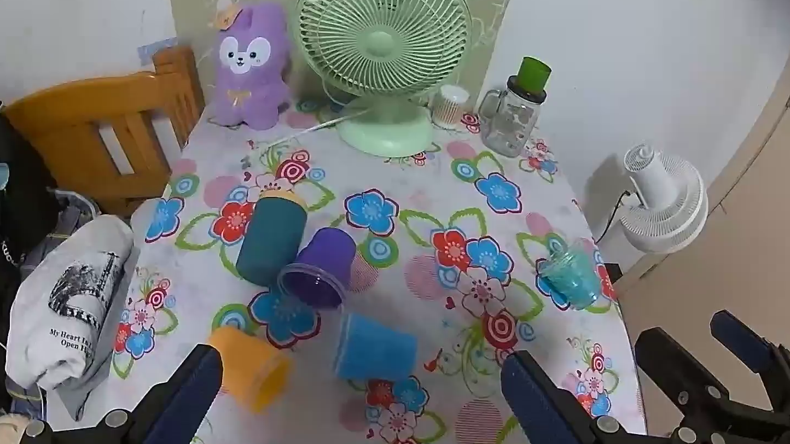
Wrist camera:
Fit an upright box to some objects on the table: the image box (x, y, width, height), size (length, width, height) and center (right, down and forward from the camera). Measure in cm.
blue cup: [333, 313, 84, 69]; [7.7, 5.4, 7.1]; [-1.8, 13.6, 31.4] cm
purple cup: [278, 227, 78, 82]; [7.6, 7.4, 7.6]; [-8.3, 4.9, 36.6] cm
blue cup: [537, 246, 65, 63]; [10.3, 6.9, 6.8]; [24.7, 6.9, 42.6] cm

